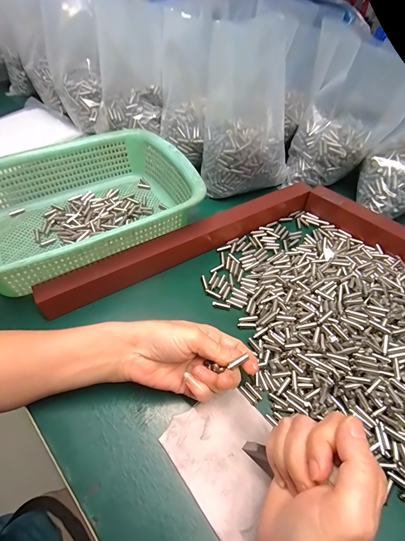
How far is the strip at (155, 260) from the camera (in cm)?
38.0
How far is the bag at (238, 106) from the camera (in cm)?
41.9
